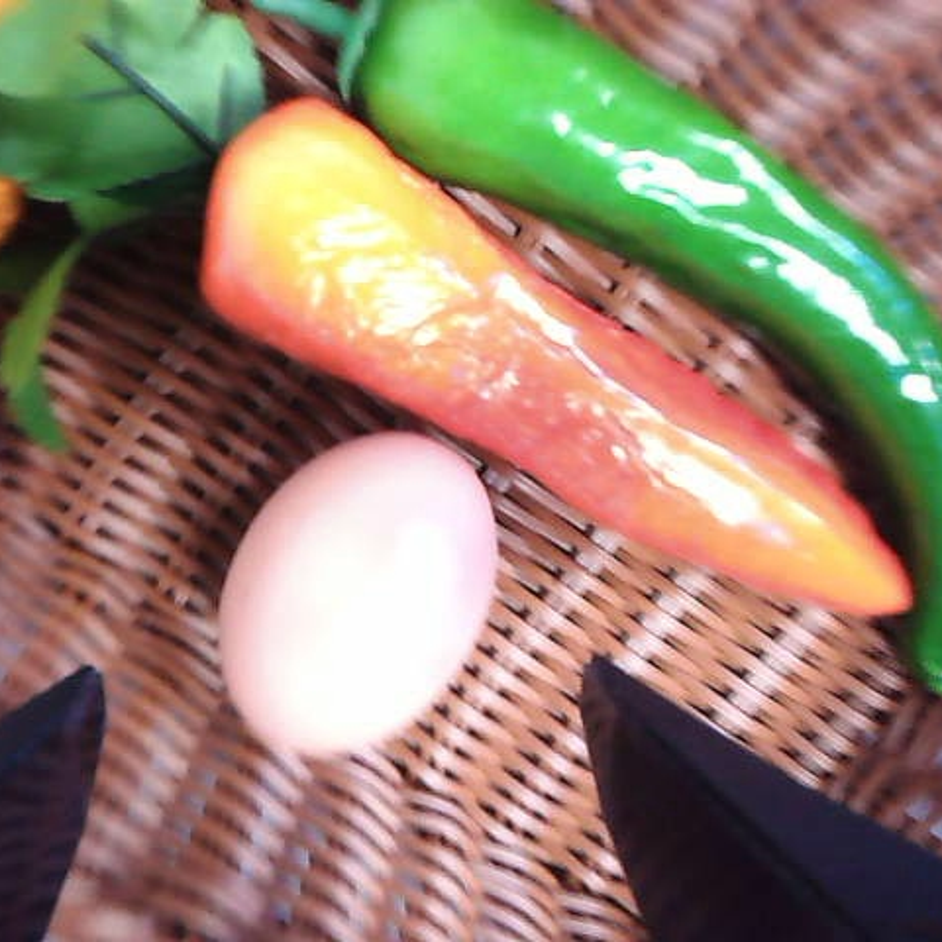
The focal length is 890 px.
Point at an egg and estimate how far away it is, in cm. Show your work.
Pixel: (358, 595)
Opposite edges: (266, 744), (444, 448)
Apparent size = √((444 - 266)² + (744 - 448)²) = 345 px
Actual size ≈ 5.9 cm
Depth = focal length × actual size / apparent size = 890 × 5.9 / 345 = 15.2 cm
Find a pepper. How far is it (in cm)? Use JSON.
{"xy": [687, 216], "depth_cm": 13.7}
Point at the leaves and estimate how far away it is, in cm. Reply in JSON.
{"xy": [106, 99], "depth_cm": 13.6}
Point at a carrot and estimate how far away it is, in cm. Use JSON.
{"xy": [528, 383], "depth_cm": 14.1}
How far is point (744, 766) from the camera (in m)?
0.093
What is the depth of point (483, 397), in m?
0.143
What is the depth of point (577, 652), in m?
0.185
